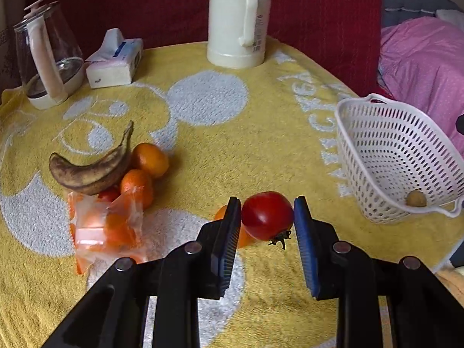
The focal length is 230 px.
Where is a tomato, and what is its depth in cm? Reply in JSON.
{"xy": [268, 211], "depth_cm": 12.0}
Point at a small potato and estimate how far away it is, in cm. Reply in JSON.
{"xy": [416, 199], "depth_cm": 23.4}
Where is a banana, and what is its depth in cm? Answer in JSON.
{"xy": [93, 178], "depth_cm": 17.0}
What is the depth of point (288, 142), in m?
0.306
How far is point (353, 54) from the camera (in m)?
1.068
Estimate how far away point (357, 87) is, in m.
1.169
